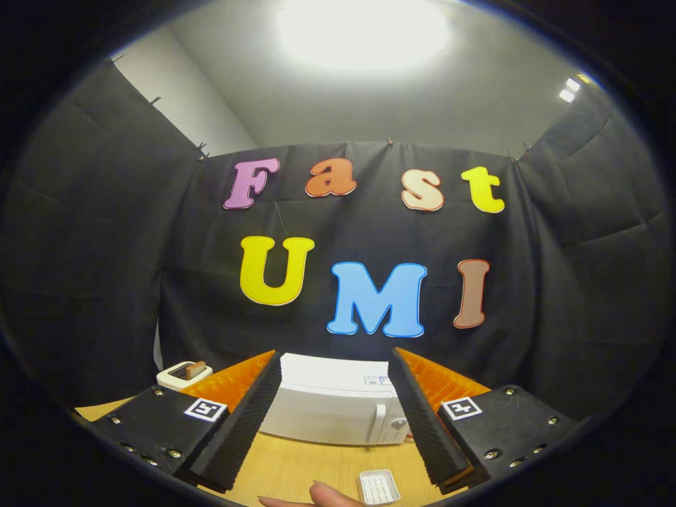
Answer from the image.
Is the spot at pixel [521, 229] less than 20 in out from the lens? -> Nope.
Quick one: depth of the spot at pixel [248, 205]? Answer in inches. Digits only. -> 38.3
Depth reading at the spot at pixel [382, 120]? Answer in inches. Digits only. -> 76.2
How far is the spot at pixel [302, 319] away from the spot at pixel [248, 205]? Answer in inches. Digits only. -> 24.2
